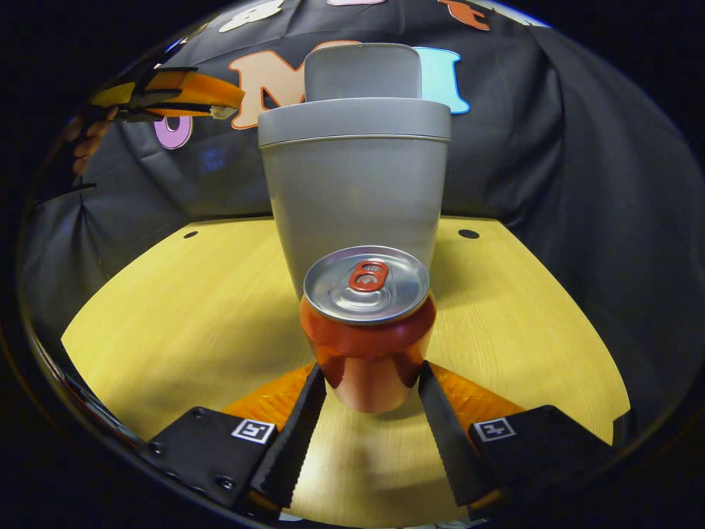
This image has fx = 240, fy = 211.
camera-to-bin at (x=354, y=191) distance: 217 mm
range to the spot at pixel (x=520, y=401): 164 mm
the spot at pixel (x=482, y=130) behind the red pop can at (x=369, y=323) (depth): 386 mm
